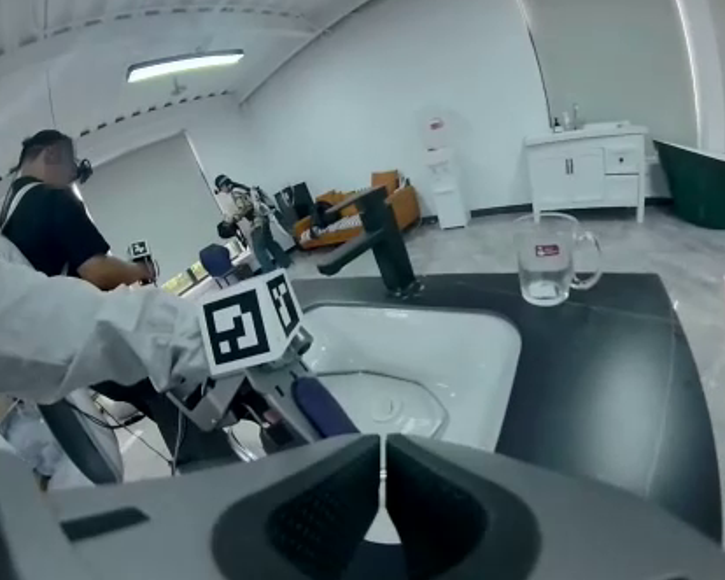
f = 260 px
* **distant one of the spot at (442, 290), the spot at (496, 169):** the spot at (496, 169)
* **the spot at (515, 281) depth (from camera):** 36.0 cm
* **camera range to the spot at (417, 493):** 7.4 cm
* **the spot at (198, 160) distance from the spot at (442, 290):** 435.5 cm
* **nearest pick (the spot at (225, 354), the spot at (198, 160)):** the spot at (225, 354)
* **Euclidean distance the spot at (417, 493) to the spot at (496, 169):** 305.6 cm
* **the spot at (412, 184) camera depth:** 308.7 cm
